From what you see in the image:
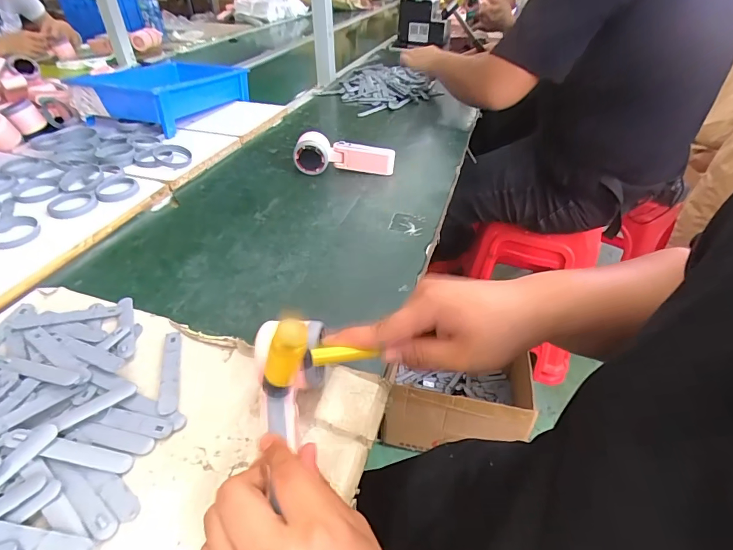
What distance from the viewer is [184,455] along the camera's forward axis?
1.024 feet

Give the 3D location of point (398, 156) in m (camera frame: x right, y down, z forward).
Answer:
(0.058, -0.212, 0.721)

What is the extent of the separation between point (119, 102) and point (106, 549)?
754 millimetres

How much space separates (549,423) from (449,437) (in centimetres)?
32.6

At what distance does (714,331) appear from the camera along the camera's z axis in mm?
218

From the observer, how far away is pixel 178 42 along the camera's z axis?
1700 mm

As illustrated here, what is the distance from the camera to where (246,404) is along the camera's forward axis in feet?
1.147

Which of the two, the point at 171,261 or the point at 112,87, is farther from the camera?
the point at 112,87

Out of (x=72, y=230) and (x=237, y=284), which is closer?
(x=237, y=284)

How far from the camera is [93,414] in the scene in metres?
0.332

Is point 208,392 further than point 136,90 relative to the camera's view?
No

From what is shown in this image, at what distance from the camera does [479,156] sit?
3.285 feet

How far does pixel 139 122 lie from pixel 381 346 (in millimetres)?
728

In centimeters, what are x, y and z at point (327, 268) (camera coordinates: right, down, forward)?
(-4.8, -0.8, 49.6)

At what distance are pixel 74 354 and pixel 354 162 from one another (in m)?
0.473

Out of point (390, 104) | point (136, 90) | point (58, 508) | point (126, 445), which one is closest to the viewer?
point (58, 508)

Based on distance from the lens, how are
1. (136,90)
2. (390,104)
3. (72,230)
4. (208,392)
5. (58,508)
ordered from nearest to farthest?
(58,508) < (208,392) < (72,230) < (136,90) < (390,104)

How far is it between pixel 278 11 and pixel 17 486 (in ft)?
8.786

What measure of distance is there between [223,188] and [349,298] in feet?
1.089

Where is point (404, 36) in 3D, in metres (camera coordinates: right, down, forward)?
(0.141, -0.893, 1.511)

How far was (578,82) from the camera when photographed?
0.746 meters

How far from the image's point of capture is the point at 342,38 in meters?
2.279

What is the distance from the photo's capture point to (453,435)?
100.7 cm
